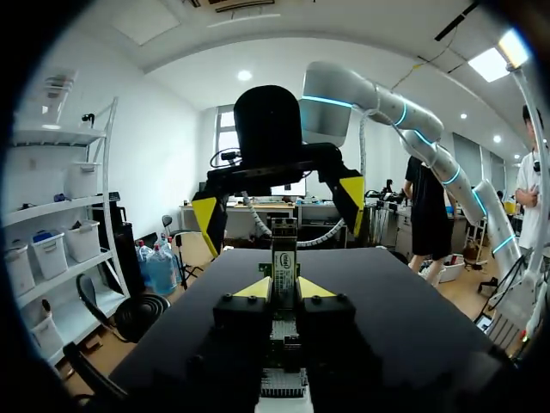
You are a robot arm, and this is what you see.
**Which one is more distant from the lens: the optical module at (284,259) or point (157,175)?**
Point (157,175).

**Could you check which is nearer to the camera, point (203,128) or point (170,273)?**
Point (170,273).

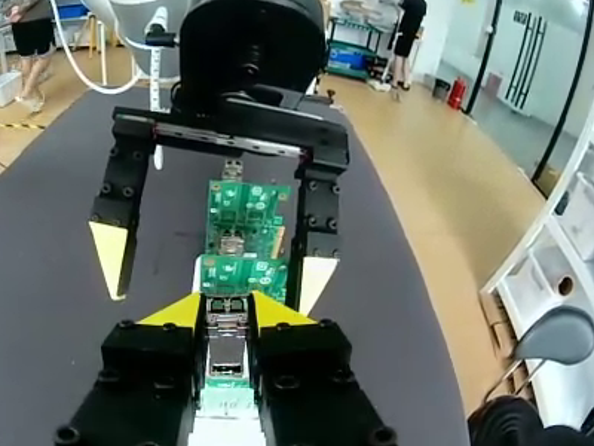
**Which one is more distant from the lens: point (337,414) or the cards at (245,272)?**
The cards at (245,272).

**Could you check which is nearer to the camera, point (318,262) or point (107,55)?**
Point (318,262).

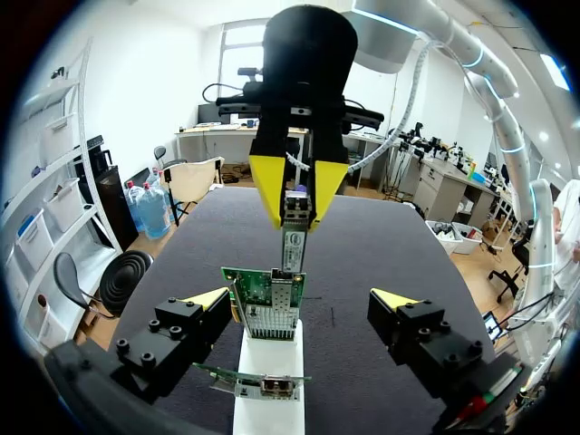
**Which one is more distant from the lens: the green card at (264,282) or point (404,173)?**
Point (404,173).

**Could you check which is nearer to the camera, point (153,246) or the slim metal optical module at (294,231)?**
The slim metal optical module at (294,231).

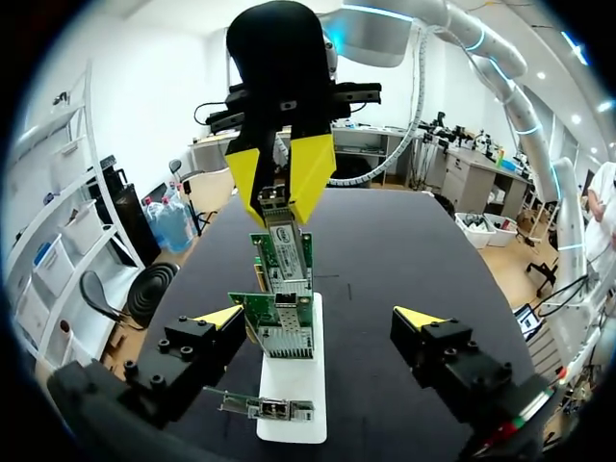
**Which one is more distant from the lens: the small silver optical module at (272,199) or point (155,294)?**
Point (155,294).

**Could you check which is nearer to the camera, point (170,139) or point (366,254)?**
Point (366,254).

